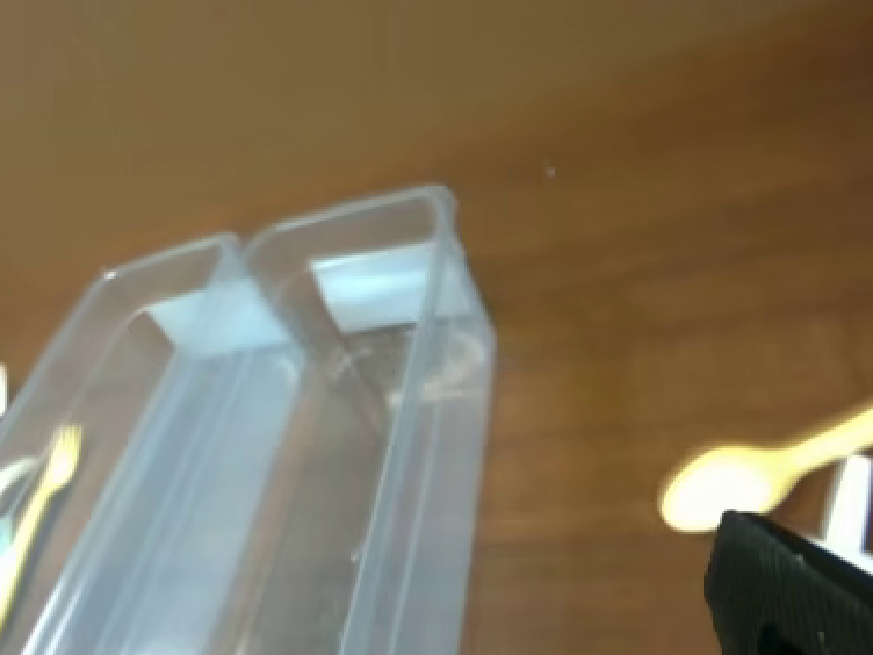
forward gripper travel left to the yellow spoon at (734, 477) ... 0.173 m
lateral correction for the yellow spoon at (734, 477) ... right
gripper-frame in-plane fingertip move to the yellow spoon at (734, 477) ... 0.159 m right, 0.135 m down
